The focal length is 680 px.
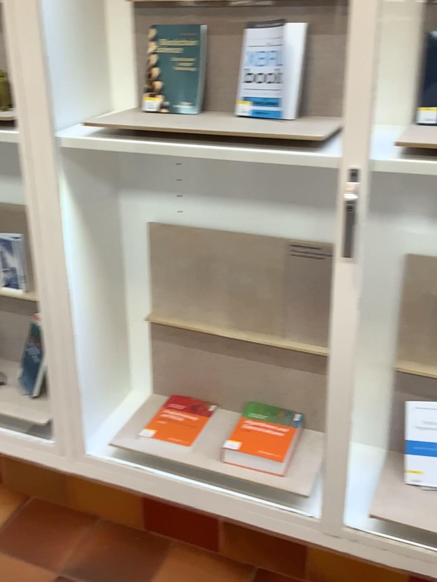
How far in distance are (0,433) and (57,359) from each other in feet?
1.33

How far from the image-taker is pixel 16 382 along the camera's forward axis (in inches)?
89.8

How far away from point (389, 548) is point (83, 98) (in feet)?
4.56

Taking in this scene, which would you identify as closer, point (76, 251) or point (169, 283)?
point (76, 251)

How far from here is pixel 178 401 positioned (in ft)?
7.32

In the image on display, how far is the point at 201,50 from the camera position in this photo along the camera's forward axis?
1.74 metres

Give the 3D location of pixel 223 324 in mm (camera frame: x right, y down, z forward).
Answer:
(15, 102, 2076)

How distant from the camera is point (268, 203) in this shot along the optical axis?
191 cm

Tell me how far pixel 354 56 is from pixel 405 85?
0.85 feet

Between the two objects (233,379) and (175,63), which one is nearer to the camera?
(175,63)

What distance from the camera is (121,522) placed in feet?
6.73

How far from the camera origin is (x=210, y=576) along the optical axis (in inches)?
73.7

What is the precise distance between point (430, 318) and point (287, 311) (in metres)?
0.39

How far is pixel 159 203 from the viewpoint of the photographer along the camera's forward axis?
6.63 feet

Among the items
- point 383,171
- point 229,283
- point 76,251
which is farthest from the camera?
point 229,283

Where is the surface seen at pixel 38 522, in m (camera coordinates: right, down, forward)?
(-0.54, 0.69, 2.06)

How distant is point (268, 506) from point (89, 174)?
1077 mm

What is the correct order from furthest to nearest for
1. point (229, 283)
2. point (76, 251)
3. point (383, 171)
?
point (229, 283) → point (76, 251) → point (383, 171)

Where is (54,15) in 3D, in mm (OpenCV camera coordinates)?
(-412, -693, 1648)

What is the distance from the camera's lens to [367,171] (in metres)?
1.67

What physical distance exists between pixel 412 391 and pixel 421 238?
454mm

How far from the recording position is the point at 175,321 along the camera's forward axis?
213cm

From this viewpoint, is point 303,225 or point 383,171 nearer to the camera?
point 383,171
